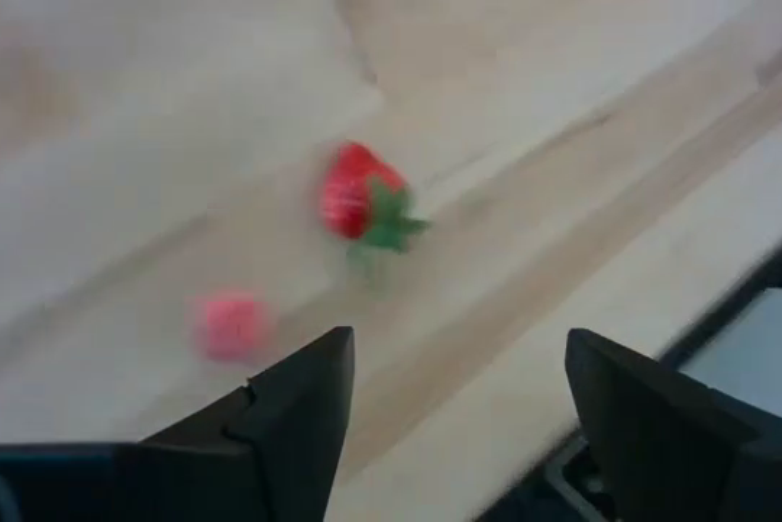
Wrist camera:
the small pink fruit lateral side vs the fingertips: Left.
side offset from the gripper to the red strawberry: 34 mm left.
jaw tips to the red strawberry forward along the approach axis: 96 mm.
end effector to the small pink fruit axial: 68 mm.
